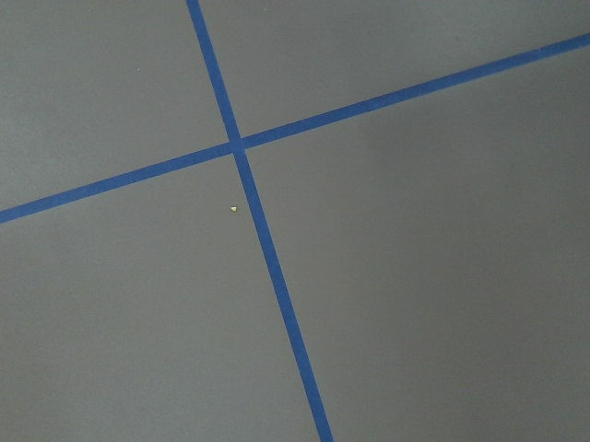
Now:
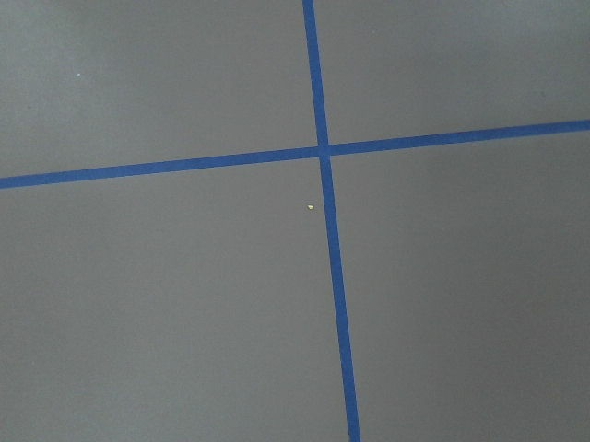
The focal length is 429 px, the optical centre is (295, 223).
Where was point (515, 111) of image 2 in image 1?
[432, 63]
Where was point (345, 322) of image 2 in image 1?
[295, 326]
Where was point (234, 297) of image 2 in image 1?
[169, 324]
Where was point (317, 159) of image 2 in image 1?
[231, 156]
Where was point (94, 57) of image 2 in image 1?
out of view
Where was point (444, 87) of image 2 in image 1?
[352, 53]
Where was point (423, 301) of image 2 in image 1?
[375, 285]
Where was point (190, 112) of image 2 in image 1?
[84, 133]
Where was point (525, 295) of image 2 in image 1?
[483, 256]
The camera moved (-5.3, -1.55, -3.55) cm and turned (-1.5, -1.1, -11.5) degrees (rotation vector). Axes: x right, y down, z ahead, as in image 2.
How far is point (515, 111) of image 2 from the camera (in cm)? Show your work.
Same point in image 1: (432, 63)
Lens distortion: small
Without the rotation = (432, 63) rotated by (1.5, 1.1, 11.5) degrees = (473, 81)
Parallax in x = 473 - 515 = -42 px
Pixels from centre = 473 - 295 = 178 px
Depth = (focal length * move right - pixels from centre * move ahead) / parallax = (429 * (-5.3) - 178 * (-3.55)) / (-42) = (-2273.7 - (-631.9)) / (-42) = -1641.8 / (-42) = 39.1 cm
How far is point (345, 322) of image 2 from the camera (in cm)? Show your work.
Same point in image 1: (295, 326)
Lens distortion: small
Without the rotation = (295, 326) rotated by (1.5, 1.1, 11.5) degrees = (284, 313)
Parallax in x = 284 - 345 = -61 px
Pixels from centre = 284 - 295 = -11 px
Depth = (focal length * move right - pixels from centre * move ahead) / parallax = (429 * (-5.3) - (-11) * (-3.55)) / (-61) = (-2273.7 - 39.05) / (-61) = -2312.75 / (-61) = 37.9 cm
